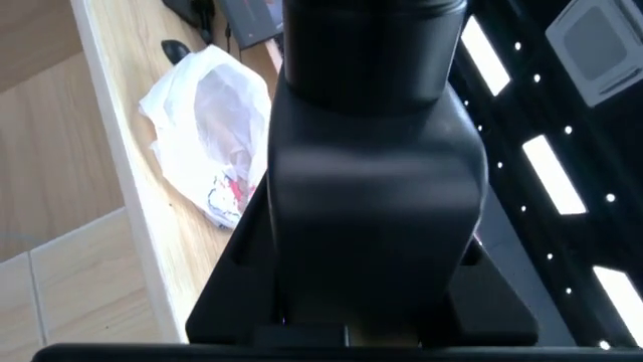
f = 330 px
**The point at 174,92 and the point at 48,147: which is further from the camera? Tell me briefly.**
Farther: the point at 48,147

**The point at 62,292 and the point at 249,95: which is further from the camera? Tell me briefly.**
Farther: the point at 249,95

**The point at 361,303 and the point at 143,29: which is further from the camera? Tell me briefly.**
Farther: the point at 143,29

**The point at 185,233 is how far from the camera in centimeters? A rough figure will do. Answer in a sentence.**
It's about 42 cm away.

